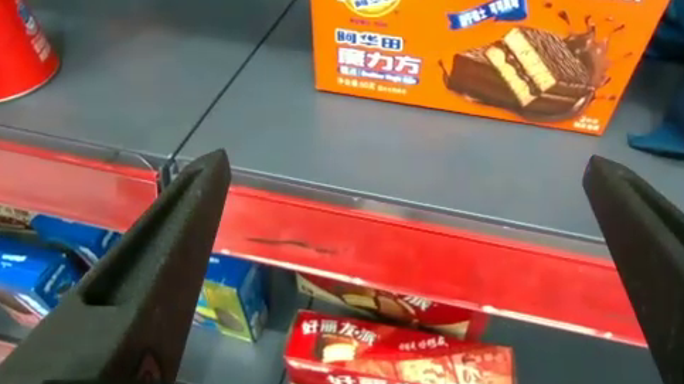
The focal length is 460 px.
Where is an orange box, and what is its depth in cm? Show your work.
Pixel: (494, 24)
Endpoints: (312, 31), (653, 31)
Apparent span = 653 - 312 = 341 px
Physical span: about 17.9 cm
Distance = focal length * physical span / apparent span = 460 * 17.9 / 341 = 24.1 cm
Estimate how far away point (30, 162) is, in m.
0.265
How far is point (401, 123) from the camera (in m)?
0.279
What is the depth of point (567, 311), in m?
0.240
